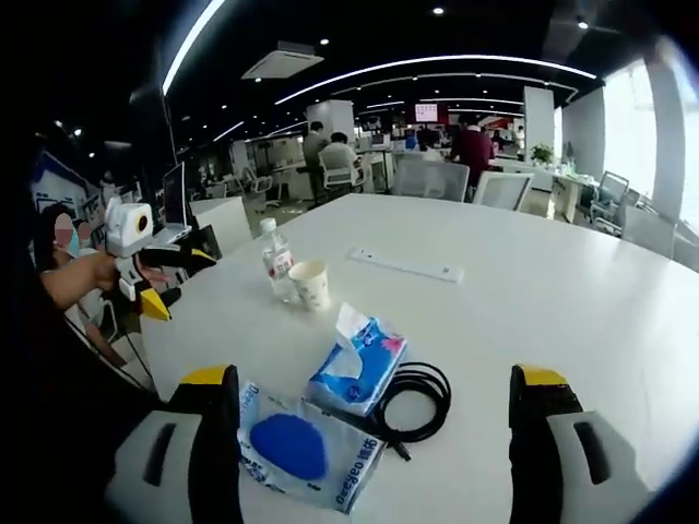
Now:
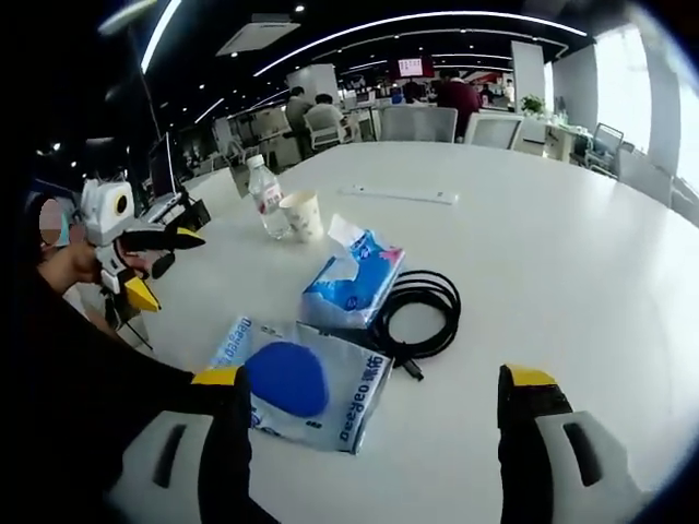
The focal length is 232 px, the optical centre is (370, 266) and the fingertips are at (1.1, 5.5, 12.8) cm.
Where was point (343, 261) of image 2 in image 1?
[348, 353]
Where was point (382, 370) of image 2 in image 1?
[376, 451]
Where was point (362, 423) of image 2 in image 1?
[356, 492]
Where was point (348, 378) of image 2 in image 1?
[346, 453]
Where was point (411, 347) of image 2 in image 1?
[403, 434]
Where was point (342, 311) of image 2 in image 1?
[344, 402]
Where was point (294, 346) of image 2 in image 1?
[298, 420]
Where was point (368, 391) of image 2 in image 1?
[363, 467]
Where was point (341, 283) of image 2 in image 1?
[345, 379]
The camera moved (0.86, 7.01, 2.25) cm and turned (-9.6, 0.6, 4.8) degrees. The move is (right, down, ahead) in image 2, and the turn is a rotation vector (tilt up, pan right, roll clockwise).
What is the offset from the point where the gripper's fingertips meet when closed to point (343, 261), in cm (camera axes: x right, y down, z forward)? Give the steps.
In image 1: (348, 353)
Lens distortion: too large to triangulate
Estimated depth ≈ 26.0 cm
Right of the camera = (x - centre x) × depth / focal length = (343 - 370) × 26.0 / 232 = -3.0 cm
Down from the camera = (y - centre y) × depth / focal length = (261 - 266) × 26.0 / 232 = -0.6 cm
From the fingertips = (right, down, depth) - fingertips = (-3.0, -0.6, 26.0) - (1.1, 5.5, 12.8) = (-4.1, -6.1, 13.2) cm
Would closing now pinch that exact spot? no
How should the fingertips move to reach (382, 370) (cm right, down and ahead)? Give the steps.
In image 1: (376, 451)
Lens distortion: too large to triangulate
Estimated depth ≈ 20.6 cm
Right of the camera ≈ 1.2 cm
Down from the camera ≈ 10.0 cm
From the fingertips = (right, down, depth) - fingertips = (1.2, 10.0, 20.6) - (1.1, 5.5, 12.8) = (0.1, 4.5, 7.8) cm
Would closing now pinch that exact spot? no
